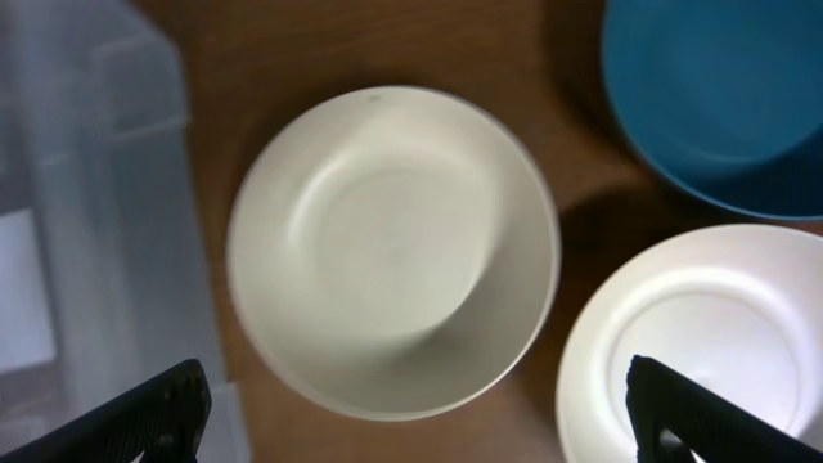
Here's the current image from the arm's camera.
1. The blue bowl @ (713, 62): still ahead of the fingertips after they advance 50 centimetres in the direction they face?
No.
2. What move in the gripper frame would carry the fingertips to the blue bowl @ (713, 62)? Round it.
Shift 20 centimetres to the right, 6 centimetres up and 23 centimetres forward.
